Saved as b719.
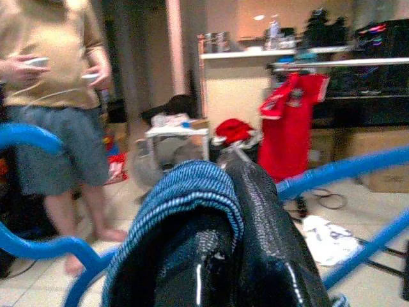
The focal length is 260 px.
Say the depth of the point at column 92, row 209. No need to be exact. 127 cm.
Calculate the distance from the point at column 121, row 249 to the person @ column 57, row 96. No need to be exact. Somewhere around 115 cm.
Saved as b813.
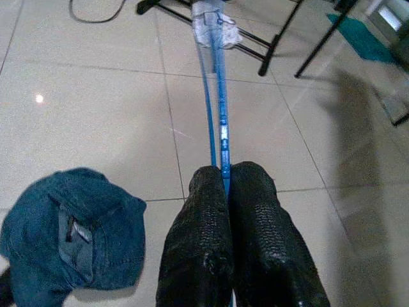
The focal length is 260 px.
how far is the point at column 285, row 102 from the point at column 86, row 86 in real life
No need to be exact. My estimate is 79 cm.
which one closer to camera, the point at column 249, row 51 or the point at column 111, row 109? The point at column 111, row 109 sits closer.
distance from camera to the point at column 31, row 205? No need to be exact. The camera is 63 cm from the point at column 31, row 205.
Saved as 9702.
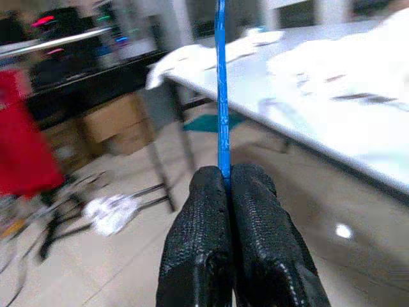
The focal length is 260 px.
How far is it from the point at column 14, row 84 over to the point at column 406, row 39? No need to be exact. 134 cm or so.
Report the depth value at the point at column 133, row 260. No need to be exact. About 104 cm.
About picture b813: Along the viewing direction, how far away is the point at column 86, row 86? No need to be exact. Looks like 89 cm.
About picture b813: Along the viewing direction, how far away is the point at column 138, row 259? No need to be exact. The camera is 61 cm from the point at column 138, row 259.
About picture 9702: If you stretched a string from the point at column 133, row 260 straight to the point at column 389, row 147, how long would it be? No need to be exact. My estimate is 103 cm.
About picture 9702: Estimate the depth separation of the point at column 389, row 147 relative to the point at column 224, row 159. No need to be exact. Close to 13 cm.
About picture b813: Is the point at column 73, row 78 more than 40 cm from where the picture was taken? Yep.
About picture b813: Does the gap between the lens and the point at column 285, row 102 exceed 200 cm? Nope.
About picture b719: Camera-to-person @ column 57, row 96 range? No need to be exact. Somewhere near 103 cm.
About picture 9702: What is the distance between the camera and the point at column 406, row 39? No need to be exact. Looks like 37 cm.
